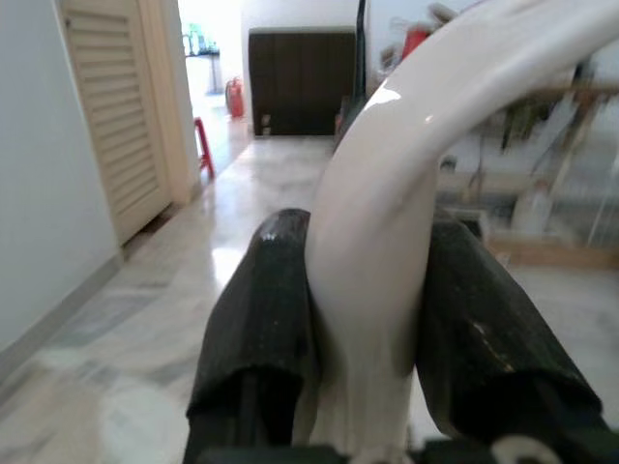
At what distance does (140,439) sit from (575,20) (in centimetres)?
106.8

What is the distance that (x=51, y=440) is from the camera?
891 mm

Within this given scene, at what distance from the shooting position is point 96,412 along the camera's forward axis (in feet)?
3.113

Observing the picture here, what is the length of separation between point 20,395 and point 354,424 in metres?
1.243

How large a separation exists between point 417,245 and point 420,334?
0.017 metres

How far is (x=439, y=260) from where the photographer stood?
0.211 feet

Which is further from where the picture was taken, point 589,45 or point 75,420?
point 75,420

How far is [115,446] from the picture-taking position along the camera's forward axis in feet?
2.880

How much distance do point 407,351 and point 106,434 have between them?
1.071 meters

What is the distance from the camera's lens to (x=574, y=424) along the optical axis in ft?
0.226

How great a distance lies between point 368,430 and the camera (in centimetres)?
7.9

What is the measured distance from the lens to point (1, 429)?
915 millimetres

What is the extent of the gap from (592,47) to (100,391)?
1.189 meters

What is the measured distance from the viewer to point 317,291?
66 millimetres

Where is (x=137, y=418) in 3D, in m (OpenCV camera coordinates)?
(-0.417, 0.462, 0.934)

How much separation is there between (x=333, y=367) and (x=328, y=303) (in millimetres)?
14

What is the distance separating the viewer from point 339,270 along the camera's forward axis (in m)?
0.061

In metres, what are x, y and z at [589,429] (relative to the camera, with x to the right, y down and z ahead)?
(0.050, 0.036, 0.070)

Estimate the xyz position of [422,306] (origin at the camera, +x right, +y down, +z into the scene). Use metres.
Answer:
(0.019, 0.014, 0.066)
